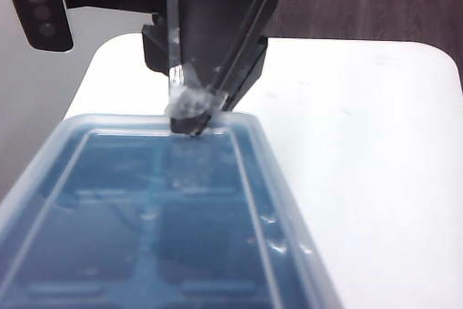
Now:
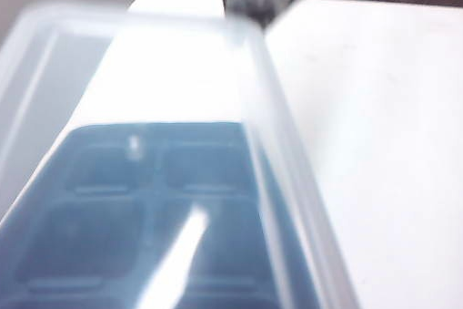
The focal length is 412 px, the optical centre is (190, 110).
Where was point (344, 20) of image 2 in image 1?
[303, 58]
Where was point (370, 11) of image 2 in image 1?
[326, 48]
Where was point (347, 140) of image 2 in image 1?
[314, 174]
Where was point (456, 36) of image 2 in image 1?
[406, 68]
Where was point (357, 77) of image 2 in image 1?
[319, 112]
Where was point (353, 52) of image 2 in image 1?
[313, 88]
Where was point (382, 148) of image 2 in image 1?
[347, 179]
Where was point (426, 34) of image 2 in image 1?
[378, 67]
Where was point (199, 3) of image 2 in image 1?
hidden
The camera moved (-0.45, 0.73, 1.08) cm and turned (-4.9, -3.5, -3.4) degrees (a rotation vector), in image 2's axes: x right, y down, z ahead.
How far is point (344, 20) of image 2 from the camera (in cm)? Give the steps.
Match in image 1: (303, 58)
Lens distortion: small
With the camera's turn undone = (303, 58) rotated by (4.9, 3.5, 3.4) degrees = (336, 28)
Shift in x = 336 - 344 = -8 px, too small to triangulate
Depth by eye ≈ 49.2 cm
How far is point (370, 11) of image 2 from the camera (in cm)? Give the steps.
Match in image 1: (326, 48)
Lens distortion: small
With the camera's turn undone = (326, 48) rotated by (4.9, 3.5, 3.4) degrees = (362, 19)
Shift in x = 362 - 370 = -8 px, too small to triangulate
Depth by eye ≈ 49.3 cm
